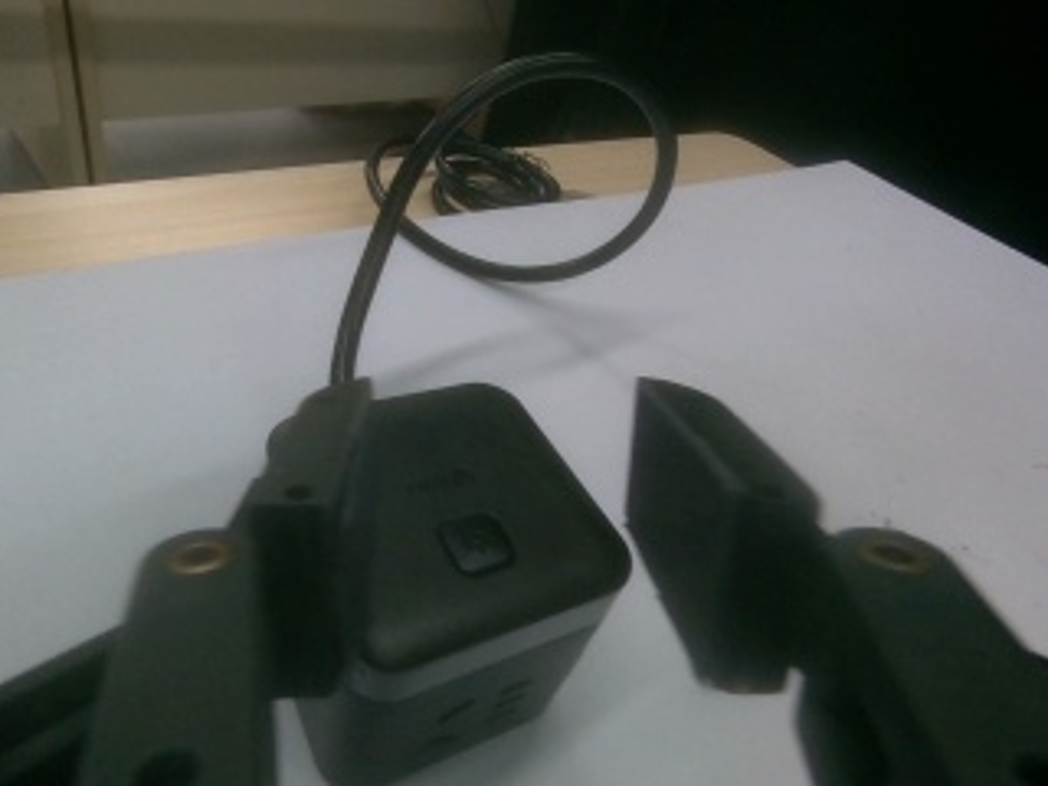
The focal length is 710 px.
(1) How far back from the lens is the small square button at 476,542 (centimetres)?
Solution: 13.0 cm
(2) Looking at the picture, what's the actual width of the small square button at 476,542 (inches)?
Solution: 0.4 in
